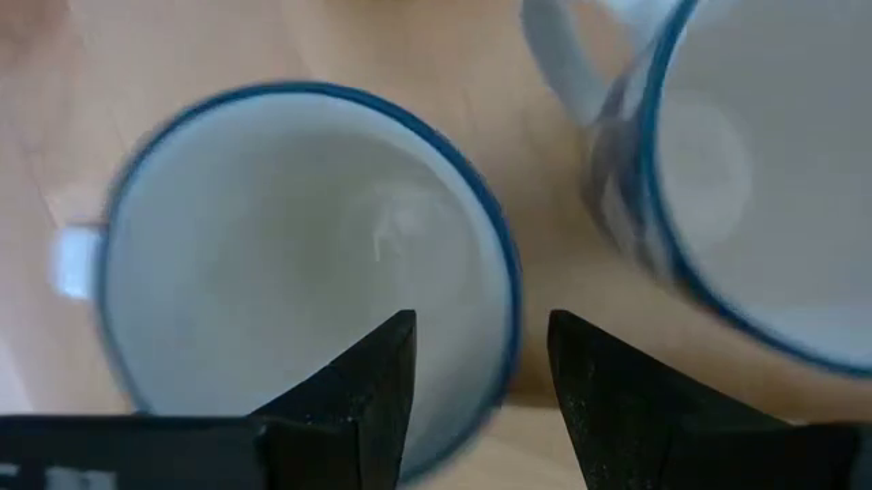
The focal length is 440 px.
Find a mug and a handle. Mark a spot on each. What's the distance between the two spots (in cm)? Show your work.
Mug: at (728, 177), depth ≈ 17.7 cm
Handle: at (76, 242), depth ≈ 21.1 cm
Gap in the image plane ≈ 29.4 cm
Depth gap = 21.1 - 17.7 = 3.4 cm
Straight-line distance = sqrt(gap in the image plane^2 + depth gap^2) = sqrt(29.4^2 + 3.4^2) = 29.6 cm
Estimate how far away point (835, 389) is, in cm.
17.8
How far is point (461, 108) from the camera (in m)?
0.19
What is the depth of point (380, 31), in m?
0.19
